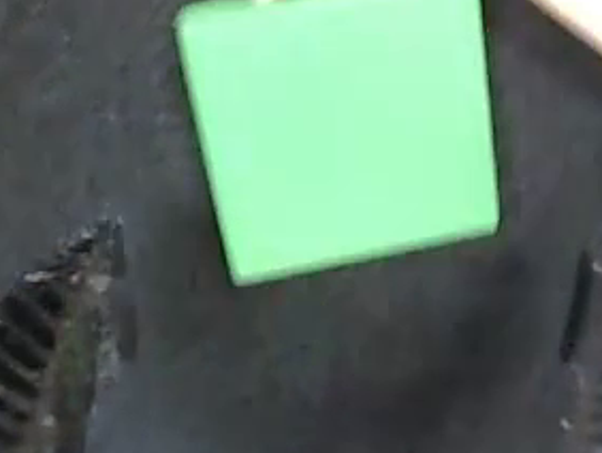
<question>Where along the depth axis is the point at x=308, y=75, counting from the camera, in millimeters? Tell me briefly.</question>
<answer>The point at x=308, y=75 is at a depth of 122mm.</answer>
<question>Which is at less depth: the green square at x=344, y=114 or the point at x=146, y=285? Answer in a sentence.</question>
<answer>Between the green square at x=344, y=114 and the point at x=146, y=285, the one closer to the camera is the green square at x=344, y=114.</answer>
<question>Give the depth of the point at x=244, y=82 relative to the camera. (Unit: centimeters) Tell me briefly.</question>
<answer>The depth of the point at x=244, y=82 is 12.2cm.</answer>
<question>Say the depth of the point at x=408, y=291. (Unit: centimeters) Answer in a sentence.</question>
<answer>The distance from the camera to the point at x=408, y=291 is 15.2cm.</answer>
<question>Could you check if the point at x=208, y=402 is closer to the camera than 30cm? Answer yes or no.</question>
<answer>Yes</answer>
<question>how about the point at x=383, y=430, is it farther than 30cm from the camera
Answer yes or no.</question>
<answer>No</answer>
